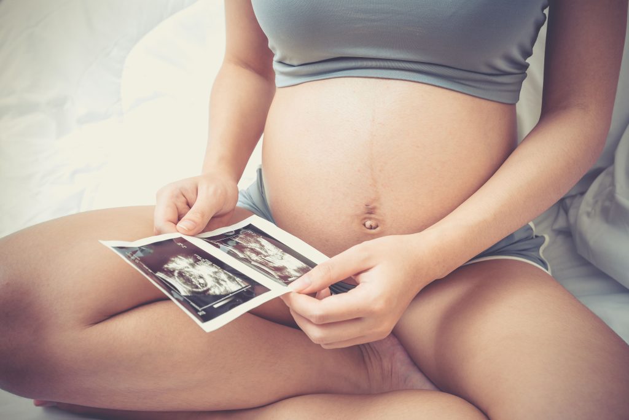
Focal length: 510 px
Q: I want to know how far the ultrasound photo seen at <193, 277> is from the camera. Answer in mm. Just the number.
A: 416
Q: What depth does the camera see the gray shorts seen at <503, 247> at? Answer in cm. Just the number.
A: 54.2
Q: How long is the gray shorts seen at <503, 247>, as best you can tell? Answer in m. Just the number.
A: 0.333
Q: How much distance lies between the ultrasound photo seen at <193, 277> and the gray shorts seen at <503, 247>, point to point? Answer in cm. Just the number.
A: 32.4
